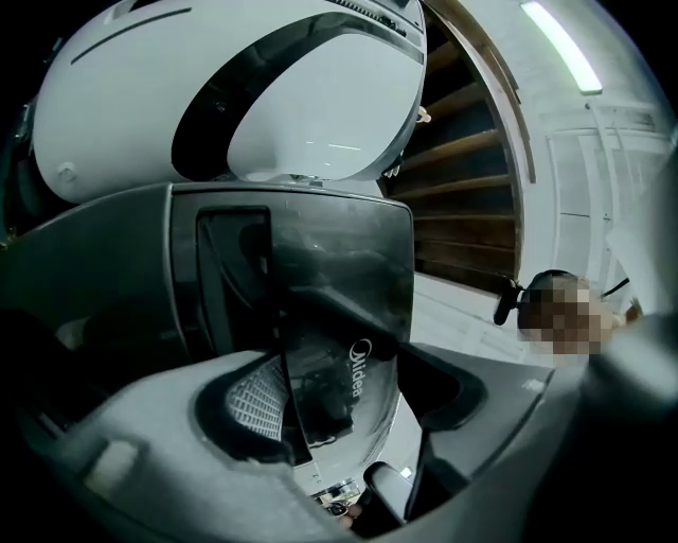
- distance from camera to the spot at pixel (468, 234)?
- Depth: 115.3 cm.
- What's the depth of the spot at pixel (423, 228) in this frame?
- Its depth is about 161.1 cm.
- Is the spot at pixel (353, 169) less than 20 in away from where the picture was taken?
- yep
